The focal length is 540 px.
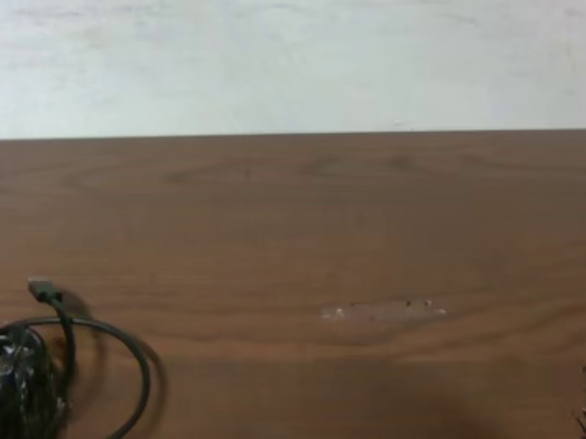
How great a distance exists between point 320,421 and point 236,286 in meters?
0.13

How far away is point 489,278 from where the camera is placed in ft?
1.24

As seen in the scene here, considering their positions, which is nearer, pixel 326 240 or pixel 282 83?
pixel 326 240

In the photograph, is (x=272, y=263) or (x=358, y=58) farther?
(x=358, y=58)

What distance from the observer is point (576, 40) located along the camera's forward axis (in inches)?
21.76

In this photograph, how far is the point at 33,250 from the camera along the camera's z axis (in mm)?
447

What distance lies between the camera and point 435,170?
1.715 ft

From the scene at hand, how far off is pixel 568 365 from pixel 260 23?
1.402 ft

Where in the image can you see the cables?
(5, 364)

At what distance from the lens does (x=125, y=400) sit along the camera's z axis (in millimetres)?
309

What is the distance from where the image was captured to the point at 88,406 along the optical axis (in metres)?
0.31

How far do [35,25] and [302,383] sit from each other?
475 mm

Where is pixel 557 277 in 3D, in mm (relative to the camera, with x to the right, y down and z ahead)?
(188, 41, 373)

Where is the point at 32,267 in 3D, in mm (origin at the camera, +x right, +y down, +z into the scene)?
(-205, 37, 426)

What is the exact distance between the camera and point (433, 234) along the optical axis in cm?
42.7

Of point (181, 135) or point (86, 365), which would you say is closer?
point (86, 365)

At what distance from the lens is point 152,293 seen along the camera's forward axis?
0.39m

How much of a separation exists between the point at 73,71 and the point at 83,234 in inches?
8.70
